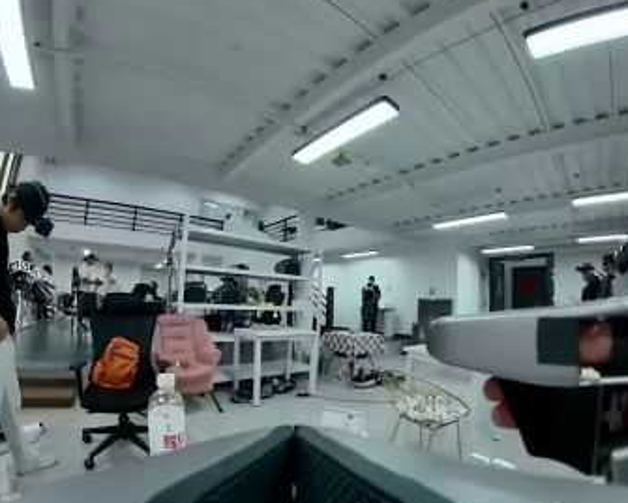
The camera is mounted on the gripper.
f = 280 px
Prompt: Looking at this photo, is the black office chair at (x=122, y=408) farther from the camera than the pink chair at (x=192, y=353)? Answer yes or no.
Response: no

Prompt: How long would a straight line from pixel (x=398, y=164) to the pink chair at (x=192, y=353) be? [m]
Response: 3.391

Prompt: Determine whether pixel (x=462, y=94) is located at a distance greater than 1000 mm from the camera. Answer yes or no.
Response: yes

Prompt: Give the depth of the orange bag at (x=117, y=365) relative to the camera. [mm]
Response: 1560

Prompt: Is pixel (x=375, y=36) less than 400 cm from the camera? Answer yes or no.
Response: yes

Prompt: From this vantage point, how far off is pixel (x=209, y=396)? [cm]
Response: 265.9

